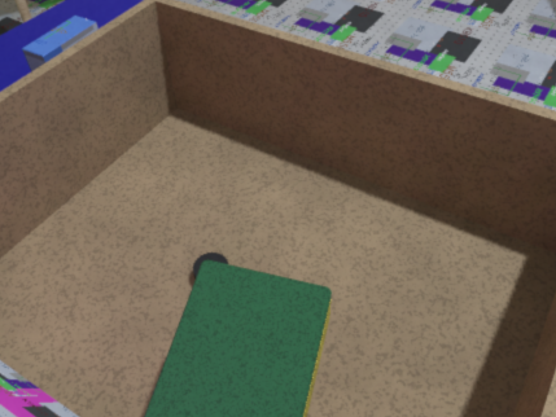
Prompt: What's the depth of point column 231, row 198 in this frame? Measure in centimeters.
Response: 49 centimetres

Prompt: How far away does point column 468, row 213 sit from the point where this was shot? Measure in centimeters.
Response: 46 centimetres

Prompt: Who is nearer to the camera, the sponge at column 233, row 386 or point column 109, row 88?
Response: The sponge at column 233, row 386

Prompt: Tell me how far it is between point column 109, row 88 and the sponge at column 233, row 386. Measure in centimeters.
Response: 31 centimetres

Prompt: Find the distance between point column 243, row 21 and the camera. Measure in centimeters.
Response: 47 centimetres

